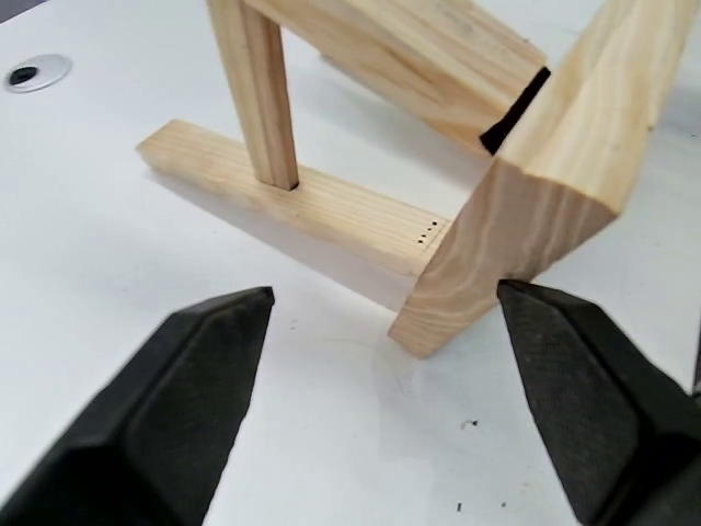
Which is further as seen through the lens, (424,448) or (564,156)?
(424,448)

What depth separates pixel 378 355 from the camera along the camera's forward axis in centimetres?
19.3

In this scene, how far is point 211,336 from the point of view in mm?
67

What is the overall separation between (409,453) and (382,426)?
0.018 metres

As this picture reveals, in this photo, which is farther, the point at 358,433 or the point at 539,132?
the point at 358,433

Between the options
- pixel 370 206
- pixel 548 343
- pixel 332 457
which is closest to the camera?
pixel 548 343

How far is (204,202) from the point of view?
24.7 centimetres

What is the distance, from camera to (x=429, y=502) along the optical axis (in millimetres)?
157

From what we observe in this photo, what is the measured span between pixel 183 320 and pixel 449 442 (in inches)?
5.94

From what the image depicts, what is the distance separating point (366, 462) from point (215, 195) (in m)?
0.210

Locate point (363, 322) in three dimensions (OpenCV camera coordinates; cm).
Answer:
(-0.2, 2.7, 20.4)

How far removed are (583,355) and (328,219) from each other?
0.181 meters

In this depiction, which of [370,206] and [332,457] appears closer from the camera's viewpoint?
[332,457]

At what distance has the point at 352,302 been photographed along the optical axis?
0.211 metres

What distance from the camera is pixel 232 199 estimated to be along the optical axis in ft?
0.796

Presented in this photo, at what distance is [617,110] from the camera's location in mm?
81

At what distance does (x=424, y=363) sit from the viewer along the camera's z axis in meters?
0.191

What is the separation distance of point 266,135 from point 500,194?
0.543 ft

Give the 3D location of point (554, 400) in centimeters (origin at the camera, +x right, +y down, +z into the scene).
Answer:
(4.0, 2.6, 7.0)

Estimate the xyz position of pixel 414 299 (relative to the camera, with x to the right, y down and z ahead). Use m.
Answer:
(0.022, 0.009, 0.150)

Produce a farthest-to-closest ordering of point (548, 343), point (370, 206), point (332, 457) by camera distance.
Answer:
point (370, 206), point (332, 457), point (548, 343)

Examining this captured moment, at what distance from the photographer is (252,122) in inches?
7.77

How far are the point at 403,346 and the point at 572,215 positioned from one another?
13.2cm
